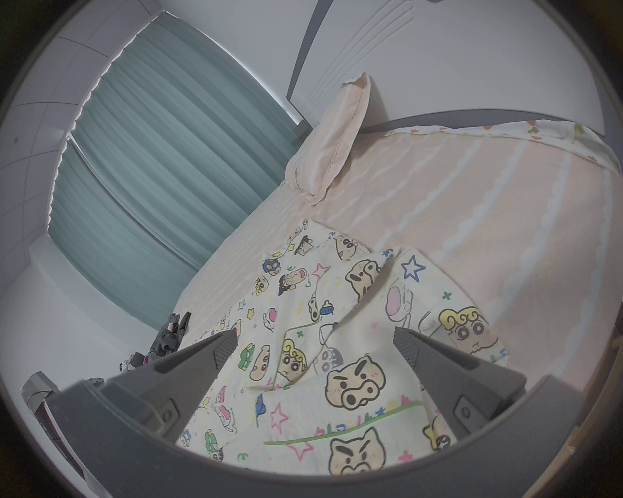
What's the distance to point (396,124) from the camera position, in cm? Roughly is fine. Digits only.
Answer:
43
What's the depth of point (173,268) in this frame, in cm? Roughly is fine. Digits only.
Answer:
154
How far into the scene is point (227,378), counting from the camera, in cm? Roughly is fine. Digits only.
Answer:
23
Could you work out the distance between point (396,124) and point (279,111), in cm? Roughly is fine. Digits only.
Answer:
131
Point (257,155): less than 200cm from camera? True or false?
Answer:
true
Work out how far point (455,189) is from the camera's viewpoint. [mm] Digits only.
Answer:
182
